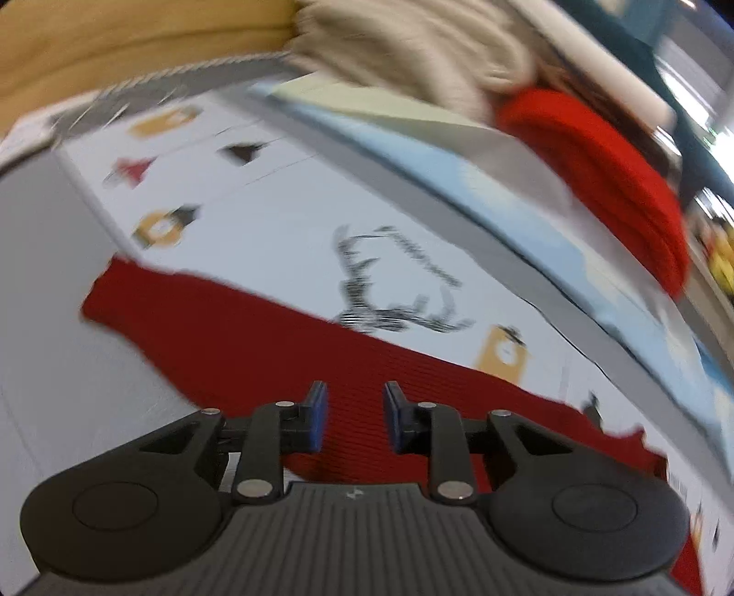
what depth is the surface at (602, 412) at -> Somewhere near 37.3 centimeters.
what is distance of the surface at (481, 145) to the camera -> The camera is 54.6 centimeters from the surface at (481, 145).
Need depth of the surface at (359, 371) from the camera. -> The depth is 29.8 centimeters.
As seen in the photo, which lies farther from the camera: the surface at (98, 357) or the surface at (139, 96)? -> It would be the surface at (139, 96).
